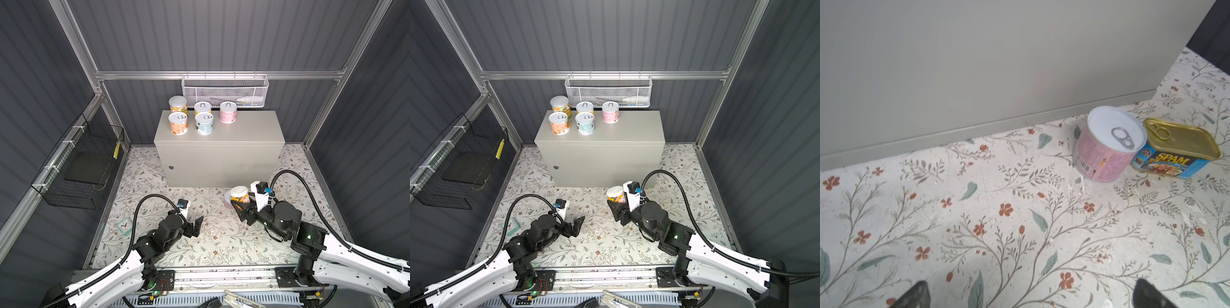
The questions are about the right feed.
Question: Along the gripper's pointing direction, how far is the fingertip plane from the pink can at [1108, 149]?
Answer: Around 16 cm.

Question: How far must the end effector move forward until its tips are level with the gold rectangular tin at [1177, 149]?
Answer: Around 18 cm.

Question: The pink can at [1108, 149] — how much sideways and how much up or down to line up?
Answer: 9 cm to the right, 1 cm up.

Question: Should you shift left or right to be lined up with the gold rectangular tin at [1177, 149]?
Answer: Right.

